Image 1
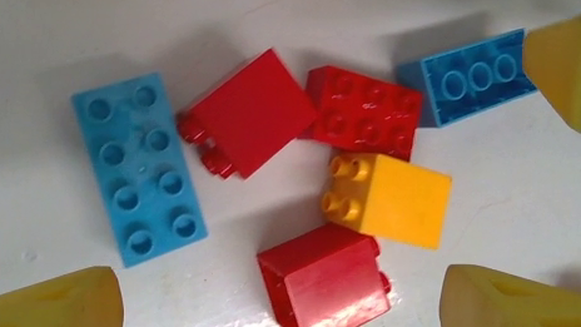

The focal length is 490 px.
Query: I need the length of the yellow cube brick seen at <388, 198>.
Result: 4.9 cm
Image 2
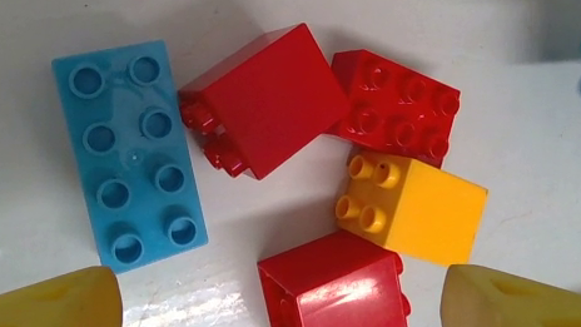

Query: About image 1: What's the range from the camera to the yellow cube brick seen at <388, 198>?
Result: 19.4 cm
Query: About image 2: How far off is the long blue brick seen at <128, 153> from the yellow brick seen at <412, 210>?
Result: 9.4 cm
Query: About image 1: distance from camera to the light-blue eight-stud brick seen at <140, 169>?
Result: 17.4 cm
